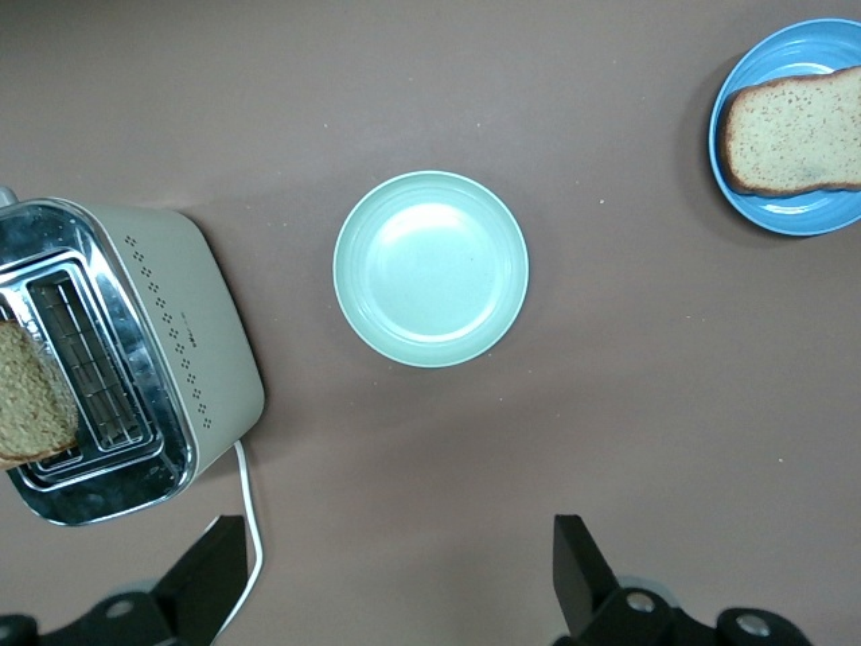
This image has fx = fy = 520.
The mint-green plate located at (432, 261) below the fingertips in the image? no
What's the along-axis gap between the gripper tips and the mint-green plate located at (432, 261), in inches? 15.4 in
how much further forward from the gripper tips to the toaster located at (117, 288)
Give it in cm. 22.3 cm
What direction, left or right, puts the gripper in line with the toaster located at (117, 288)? left
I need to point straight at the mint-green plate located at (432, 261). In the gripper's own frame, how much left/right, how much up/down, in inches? right by 0.3 in, up by 3.9 in
